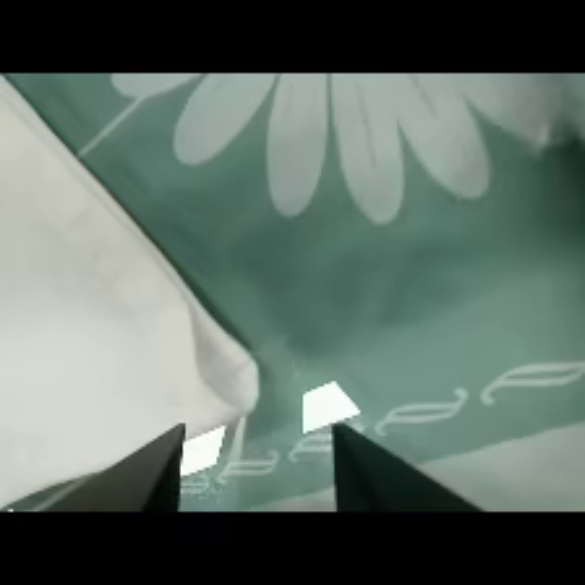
Taking depth into account, the surface at <178, 463> and the surface at <346, 481> are 5.1 centimeters apart.
The camera is separated from the surface at <346, 471> by 17.9 centimeters.
The distance between the lens and the surface at <178, 463> is 18.2 centimeters.
